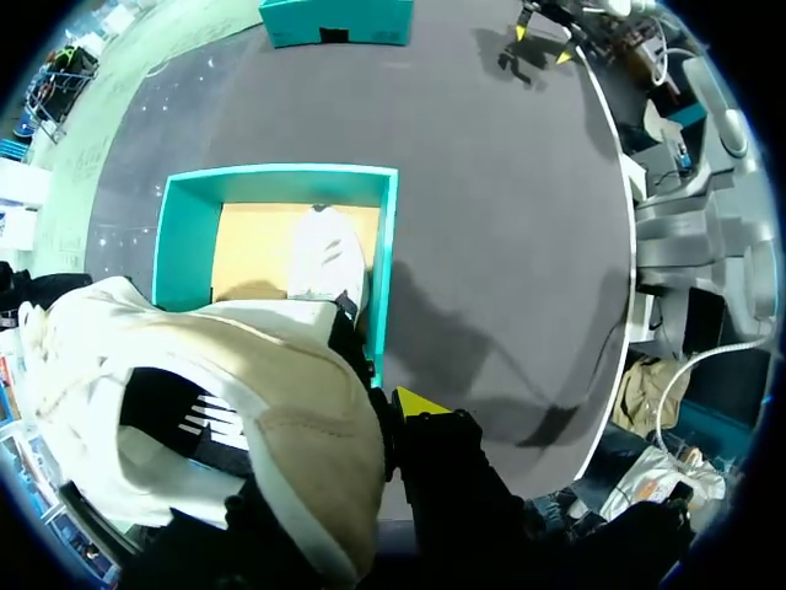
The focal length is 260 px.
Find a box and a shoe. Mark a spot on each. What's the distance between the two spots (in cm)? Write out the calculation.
Box: pixel (198, 196), depth ≈ 29.3 cm
Shoe: pixel (326, 261), depth ≈ 30.2 cm
Difference in the image plane ≈ 23.2 cm
Depth difference = 30.2 − 29.3 = 0.9 cm
Straight-line distance = √(difference in the image plane² + depth difference²) = √(23.2² + 0.9²) = 23.2 cm
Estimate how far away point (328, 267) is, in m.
0.303
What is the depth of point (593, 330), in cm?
42.2
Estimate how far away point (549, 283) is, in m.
0.409
